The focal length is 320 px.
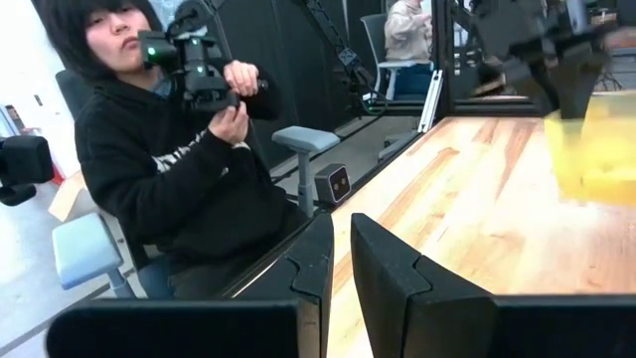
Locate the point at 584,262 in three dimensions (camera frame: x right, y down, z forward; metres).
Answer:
(0.250, 0.078, 0.297)

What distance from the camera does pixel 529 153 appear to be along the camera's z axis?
1.665 feet

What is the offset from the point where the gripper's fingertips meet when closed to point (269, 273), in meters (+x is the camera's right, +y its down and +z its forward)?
(-0.020, 0.001, -0.043)

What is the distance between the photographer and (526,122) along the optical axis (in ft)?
2.072

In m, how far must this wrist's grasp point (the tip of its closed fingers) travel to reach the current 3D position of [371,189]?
0.406

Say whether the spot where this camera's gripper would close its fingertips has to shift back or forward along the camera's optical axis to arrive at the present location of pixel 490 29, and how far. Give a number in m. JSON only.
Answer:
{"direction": "forward", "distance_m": 0.161}

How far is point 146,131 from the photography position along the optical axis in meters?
0.597

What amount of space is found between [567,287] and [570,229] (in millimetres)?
92

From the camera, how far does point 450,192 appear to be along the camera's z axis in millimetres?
455

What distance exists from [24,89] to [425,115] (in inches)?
117.58

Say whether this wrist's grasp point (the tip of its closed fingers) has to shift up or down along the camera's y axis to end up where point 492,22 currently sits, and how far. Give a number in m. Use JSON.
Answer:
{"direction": "up", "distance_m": 0.148}

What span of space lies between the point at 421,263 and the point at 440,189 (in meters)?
0.425

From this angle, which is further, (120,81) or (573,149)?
(120,81)

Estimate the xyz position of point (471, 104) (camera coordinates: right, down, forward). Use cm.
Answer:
(36.5, -17.0, 75.2)

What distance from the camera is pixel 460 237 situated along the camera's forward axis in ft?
1.192

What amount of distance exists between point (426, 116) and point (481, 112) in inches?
5.19

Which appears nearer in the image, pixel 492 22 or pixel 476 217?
pixel 492 22

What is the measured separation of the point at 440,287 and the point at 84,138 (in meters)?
0.659

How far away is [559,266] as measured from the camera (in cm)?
29.9

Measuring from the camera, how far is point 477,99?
30.00 inches

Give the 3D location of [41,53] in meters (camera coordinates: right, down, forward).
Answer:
(-1.979, -0.895, 2.303)

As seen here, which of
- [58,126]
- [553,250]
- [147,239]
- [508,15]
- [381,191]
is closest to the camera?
[508,15]

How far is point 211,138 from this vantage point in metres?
0.552

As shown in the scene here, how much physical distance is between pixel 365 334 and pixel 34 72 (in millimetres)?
3108

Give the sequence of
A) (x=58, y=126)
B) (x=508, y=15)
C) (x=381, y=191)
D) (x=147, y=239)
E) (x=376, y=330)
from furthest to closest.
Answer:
(x=58, y=126) → (x=147, y=239) → (x=381, y=191) → (x=508, y=15) → (x=376, y=330)

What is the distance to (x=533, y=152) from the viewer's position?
0.509m

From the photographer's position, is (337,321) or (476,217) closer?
(337,321)
